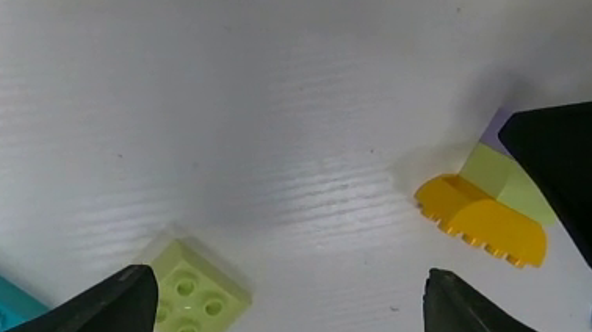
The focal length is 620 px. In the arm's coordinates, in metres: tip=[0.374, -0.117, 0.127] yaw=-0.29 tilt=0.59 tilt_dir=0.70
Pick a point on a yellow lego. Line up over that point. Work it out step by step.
Yellow lego: pixel (465, 212)
Going straight down, the gripper lands at: (192, 152)
Gap right in the image ≈ 0.112 m
Gap up in the image ≈ -0.028 m
Image right, in the arm's axes = (cos(yaw), sin(yaw)) = (cos(-0.29), sin(-0.29)) = (0.958, -0.286)
Image up, in the arm's axes = (-sin(yaw), cos(yaw)) = (0.286, 0.958)
Move = gap right × image right + gap up × image up = 0.112 × (0.958, -0.286) + (-0.028) × (0.286, 0.958) = (0.099, -0.059) m
New position = tip + move = (0.374, -0.117) + (0.099, -0.059) = (0.473, -0.176) m
Length of the move = √(0.099² + (-0.059)²) = 0.115 m
Lined up to begin with (within 0.02 m)? 0.115 ≥ 0.02, so no
